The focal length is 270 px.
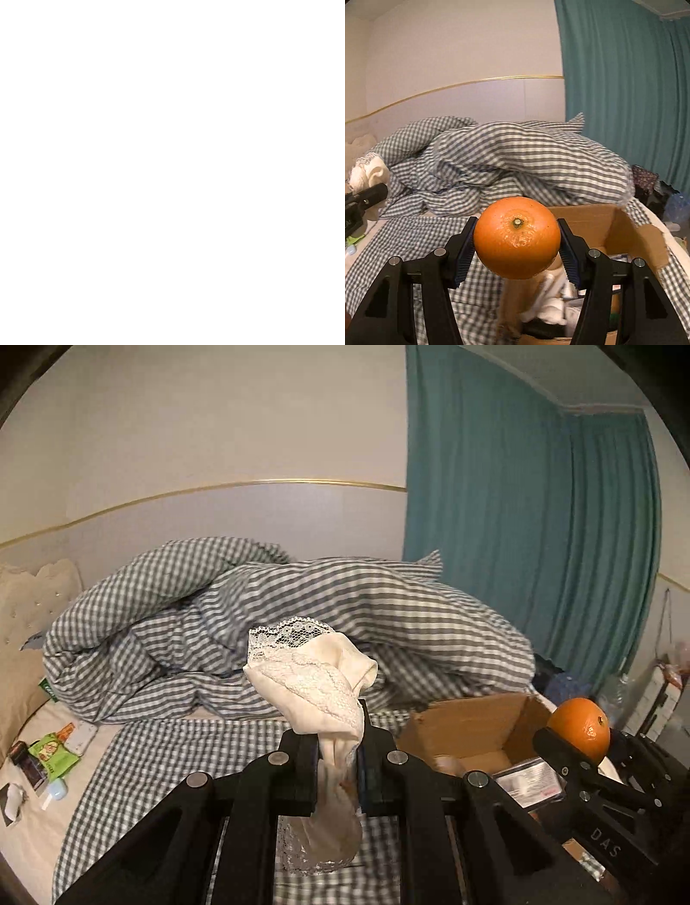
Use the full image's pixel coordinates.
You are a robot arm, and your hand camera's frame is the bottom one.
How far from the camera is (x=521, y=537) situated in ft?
4.844

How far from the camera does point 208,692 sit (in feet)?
1.705

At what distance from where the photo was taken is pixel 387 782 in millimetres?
73

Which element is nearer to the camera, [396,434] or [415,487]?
[396,434]

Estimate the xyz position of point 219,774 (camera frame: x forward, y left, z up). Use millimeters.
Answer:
(413, 212, -248)

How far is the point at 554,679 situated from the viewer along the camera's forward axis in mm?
1370

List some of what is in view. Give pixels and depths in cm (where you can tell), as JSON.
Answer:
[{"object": "green packet", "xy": [55, 755]}, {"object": "orange", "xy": [580, 729]}, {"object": "box", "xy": [466, 724], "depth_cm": 40.5}, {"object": "checked sheet", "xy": [181, 758], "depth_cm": 43.3}, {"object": "bunched gingham duvet", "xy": [302, 613]}]

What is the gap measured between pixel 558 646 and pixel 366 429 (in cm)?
229.4

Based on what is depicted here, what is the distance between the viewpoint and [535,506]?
4.482 feet

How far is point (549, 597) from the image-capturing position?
1717mm

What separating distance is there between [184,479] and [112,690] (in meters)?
1.109

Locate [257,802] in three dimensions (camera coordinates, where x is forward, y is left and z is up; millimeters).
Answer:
(60, 21, -44)

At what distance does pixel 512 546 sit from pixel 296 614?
1.807 meters

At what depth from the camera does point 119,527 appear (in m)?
1.019

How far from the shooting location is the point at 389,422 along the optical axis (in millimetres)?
1014

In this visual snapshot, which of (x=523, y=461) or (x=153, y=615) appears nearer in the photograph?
(x=153, y=615)

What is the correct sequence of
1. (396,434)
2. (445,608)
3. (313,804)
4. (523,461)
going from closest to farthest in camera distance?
(313,804), (445,608), (396,434), (523,461)

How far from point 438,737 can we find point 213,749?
425 mm
